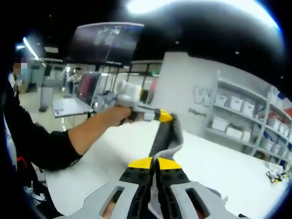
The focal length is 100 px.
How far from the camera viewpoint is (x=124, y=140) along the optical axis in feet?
1.85

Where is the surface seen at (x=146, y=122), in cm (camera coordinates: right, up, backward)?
(-6.4, -9.1, -105.2)

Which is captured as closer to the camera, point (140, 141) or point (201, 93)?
point (140, 141)

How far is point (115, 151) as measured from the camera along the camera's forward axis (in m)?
0.43

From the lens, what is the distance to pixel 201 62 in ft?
7.58

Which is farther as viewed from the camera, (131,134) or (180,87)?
(180,87)

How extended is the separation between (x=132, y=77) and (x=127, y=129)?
399.0 centimetres

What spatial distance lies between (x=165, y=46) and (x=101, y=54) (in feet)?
9.20

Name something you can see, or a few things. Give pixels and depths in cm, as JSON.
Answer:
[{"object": "towel", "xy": [165, 139], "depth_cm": 29.7}, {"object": "dark monitor", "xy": [103, 43], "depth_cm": 44.7}]

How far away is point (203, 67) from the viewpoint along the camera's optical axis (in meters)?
2.30

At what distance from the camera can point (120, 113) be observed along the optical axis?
29.5 cm

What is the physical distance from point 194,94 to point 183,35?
1651 mm

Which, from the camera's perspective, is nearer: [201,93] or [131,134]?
[131,134]

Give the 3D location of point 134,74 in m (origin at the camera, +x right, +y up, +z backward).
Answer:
(-0.799, 1.849, -4.151)

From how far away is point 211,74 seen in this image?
2202 mm

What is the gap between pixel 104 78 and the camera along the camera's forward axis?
5268 mm

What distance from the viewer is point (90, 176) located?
0.23 m

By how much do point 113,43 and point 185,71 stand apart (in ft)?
8.30
